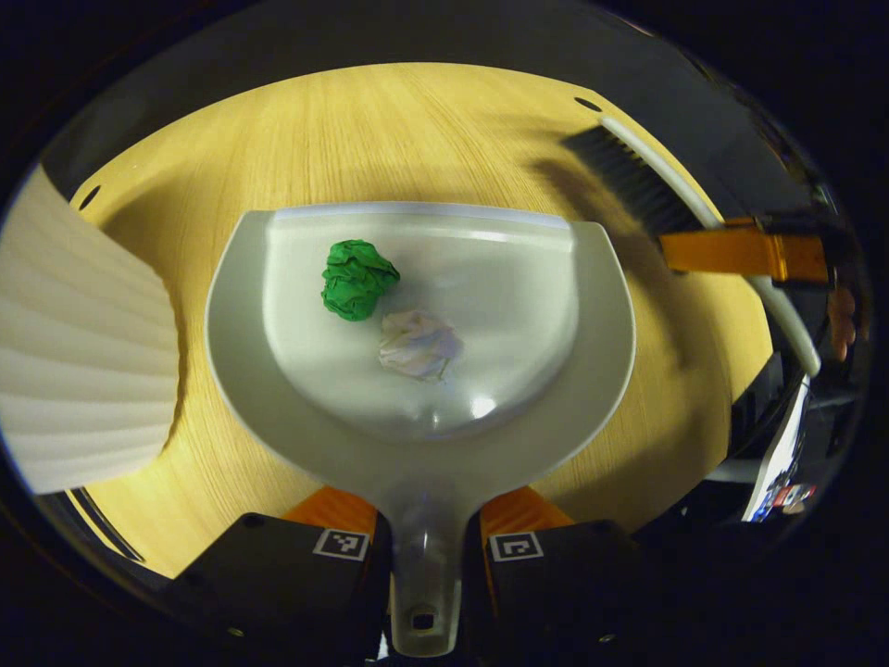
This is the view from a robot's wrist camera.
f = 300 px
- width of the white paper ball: 3.6 cm
